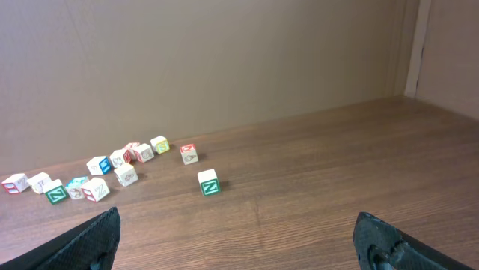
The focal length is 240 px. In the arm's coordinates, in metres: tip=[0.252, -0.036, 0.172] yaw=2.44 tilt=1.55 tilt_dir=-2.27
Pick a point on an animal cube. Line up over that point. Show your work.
Animal cube: at (206, 176)
Going straight down, the gripper lands: below the picture
Error right in the picture ≈ -0.076 m
Error up in the picture ≈ 0.266 m
Picture right, in the arm's axes = (cos(yaw), sin(yaw)) = (cos(2.44), sin(2.44)) = (-0.764, 0.645)
Picture up, in the arm's axes = (-sin(yaw), cos(yaw)) = (-0.645, -0.764)
Move = error right * picture right + error up * picture up = -0.076 * (-0.764, 0.645) + 0.266 * (-0.645, -0.764) = (-0.114, -0.252) m
New position = tip + move = (0.252, -0.036) + (-0.114, -0.252) = (0.138, -0.288) m
Length of the move = sqrt((-0.114)^2 + (-0.252)^2) = 0.277 m
Lined up before the move (within 0.02 m)? 0.277 >= 0.02, so no
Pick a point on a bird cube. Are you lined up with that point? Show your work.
Bird cube: at (95, 190)
Going straight down, the gripper lands: below the picture
Error right in the picture ≈ -0.285 m
Error up in the picture ≈ 0.278 m
Picture right, in the arm's axes = (cos(yaw), sin(yaw)) = (cos(2.44), sin(2.44)) = (-0.764, 0.645)
Picture up, in the arm's axes = (-sin(yaw), cos(yaw)) = (-0.645, -0.764)
Move = error right * picture right + error up * picture up = -0.285 * (-0.764, 0.645) + 0.278 * (-0.645, -0.764) = (0.038, -0.396) m
New position = tip + move = (0.252, -0.036) + (0.038, -0.396) = (0.290, -0.432) m
Length of the move = sqrt(0.038^2 + (-0.396)^2) = 0.398 m
Lined up (within 0.02 m)? 0.398 >= 0.02, so no
